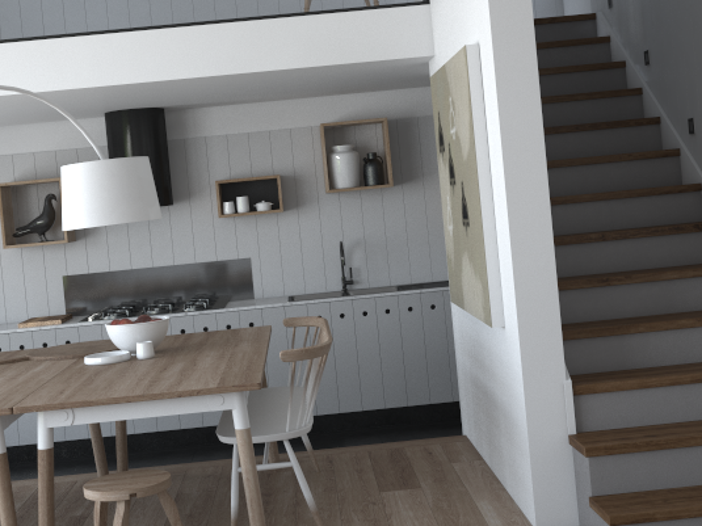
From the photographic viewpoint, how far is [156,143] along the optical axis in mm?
7878

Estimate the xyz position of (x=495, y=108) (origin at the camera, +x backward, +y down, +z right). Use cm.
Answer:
(-471, -63, 59)

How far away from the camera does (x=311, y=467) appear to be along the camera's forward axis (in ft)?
20.4

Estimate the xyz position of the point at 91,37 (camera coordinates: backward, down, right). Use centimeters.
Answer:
(-630, -124, -143)

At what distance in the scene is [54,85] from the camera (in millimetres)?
6302

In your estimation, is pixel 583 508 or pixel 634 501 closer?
pixel 634 501

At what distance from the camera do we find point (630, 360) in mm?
5037

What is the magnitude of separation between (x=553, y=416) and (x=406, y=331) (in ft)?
10.2

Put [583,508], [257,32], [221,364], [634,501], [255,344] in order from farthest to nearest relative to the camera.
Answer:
[257,32] → [255,344] → [221,364] → [583,508] → [634,501]

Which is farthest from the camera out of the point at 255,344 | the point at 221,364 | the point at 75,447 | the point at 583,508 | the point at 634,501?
the point at 75,447

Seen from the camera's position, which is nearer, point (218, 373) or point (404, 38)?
point (218, 373)

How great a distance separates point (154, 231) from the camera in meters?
8.25

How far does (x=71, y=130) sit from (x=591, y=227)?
160 inches

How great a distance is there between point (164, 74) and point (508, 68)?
7.79 ft

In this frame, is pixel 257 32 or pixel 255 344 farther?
pixel 257 32

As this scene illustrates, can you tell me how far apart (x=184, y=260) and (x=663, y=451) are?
14.9 feet

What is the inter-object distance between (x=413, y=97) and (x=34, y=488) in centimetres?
380

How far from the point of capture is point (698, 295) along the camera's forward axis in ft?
17.4

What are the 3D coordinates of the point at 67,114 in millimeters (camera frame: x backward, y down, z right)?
(-5076, -655, -1255)

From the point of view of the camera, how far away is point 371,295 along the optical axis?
25.5ft

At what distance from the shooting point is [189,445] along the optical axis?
7.78m

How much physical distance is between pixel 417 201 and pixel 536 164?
144 inches

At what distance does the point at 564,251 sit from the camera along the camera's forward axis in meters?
5.55
